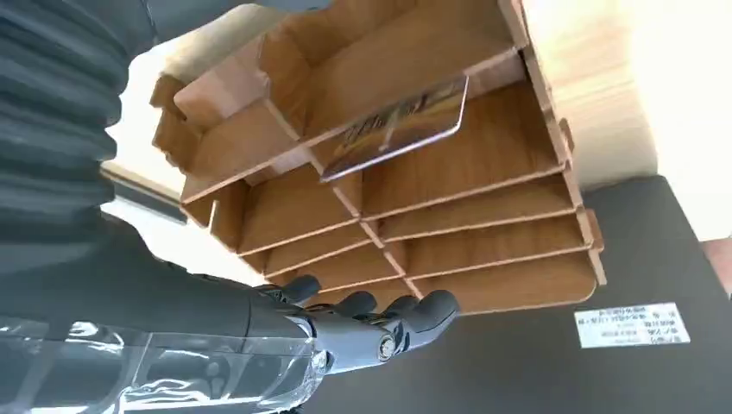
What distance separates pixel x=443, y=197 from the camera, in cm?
17.6 cm
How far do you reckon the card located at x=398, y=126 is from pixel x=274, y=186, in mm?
149 mm
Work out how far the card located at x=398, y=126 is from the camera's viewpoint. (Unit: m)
0.133 m
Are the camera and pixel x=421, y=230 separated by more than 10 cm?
yep
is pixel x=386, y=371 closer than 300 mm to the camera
nope
